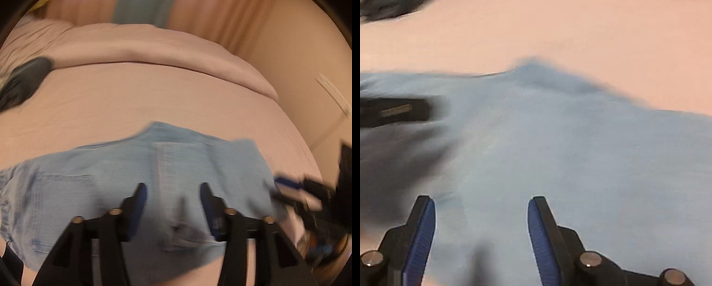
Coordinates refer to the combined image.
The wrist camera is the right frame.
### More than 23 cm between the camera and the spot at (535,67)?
yes

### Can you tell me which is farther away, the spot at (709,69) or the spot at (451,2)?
spot at (451,2)

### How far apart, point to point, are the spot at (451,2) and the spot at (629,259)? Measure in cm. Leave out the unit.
55.7

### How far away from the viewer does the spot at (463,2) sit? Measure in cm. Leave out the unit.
50.8

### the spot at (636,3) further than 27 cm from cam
yes

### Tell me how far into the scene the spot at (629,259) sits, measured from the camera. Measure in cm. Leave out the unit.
15.9

